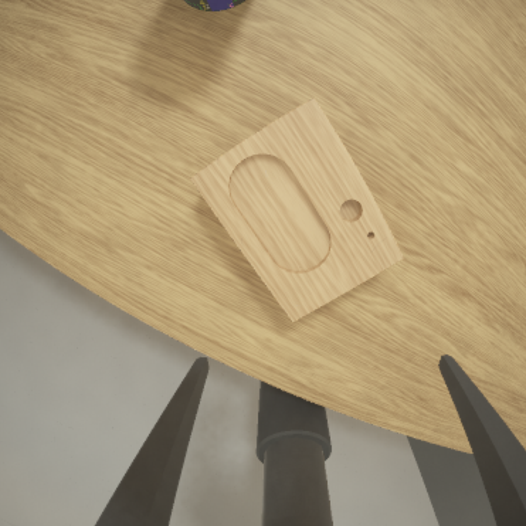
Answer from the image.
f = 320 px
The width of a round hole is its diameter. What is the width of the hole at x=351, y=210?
1.5 cm

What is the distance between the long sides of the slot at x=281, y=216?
4.2 cm

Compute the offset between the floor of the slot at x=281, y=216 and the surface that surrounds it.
0.5 cm

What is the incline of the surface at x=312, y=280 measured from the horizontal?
1 degree

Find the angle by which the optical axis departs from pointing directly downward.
21 degrees

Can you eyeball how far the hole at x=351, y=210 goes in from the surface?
0.8 cm

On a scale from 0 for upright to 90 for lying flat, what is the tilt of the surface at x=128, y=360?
0 degrees

